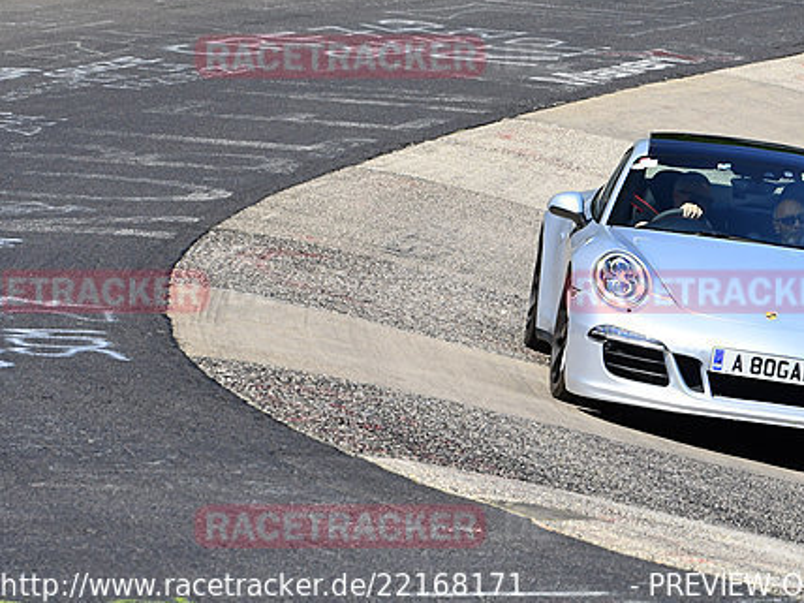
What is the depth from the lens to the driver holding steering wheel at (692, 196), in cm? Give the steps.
Edges: (692, 172), (692, 219)
True size across the view ≈ 24.9 cm
Size in the image = 219 − 172 = 47 px
Focal length ≈ 3670 px
Depth = focal length × true size ÷ size in the image = 3670 × 24.9 ÷ 47 = 1944.3 cm
